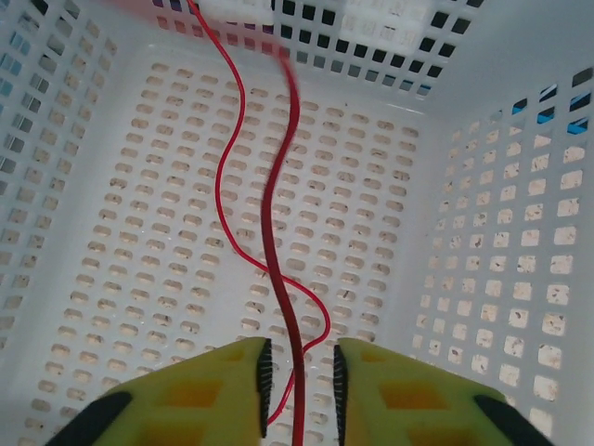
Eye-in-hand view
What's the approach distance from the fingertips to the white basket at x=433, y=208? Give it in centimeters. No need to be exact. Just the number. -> 12
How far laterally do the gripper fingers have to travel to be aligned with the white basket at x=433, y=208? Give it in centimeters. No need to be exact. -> 7 to the right
